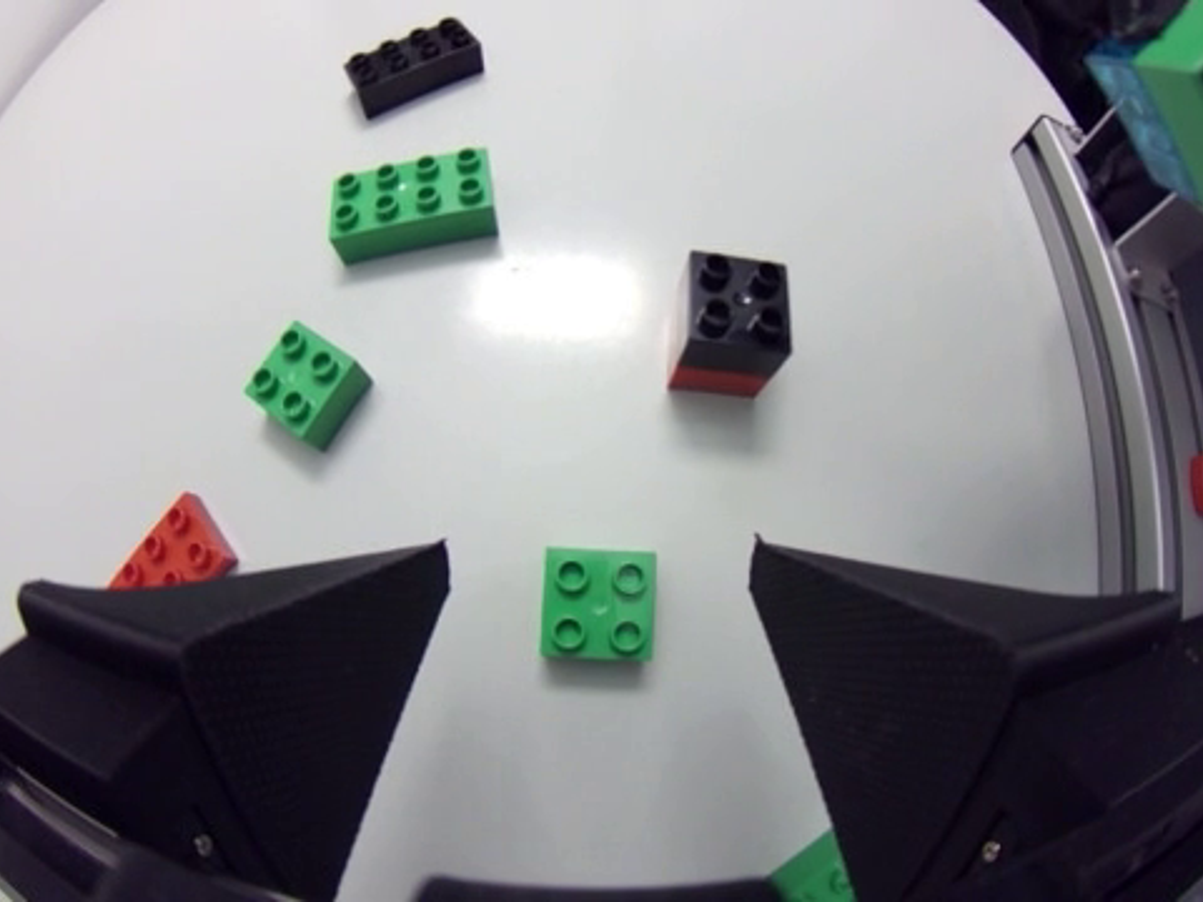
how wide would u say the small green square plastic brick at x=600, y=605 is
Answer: Approx. 0.032 m.
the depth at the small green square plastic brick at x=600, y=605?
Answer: Approx. 0.154 m.
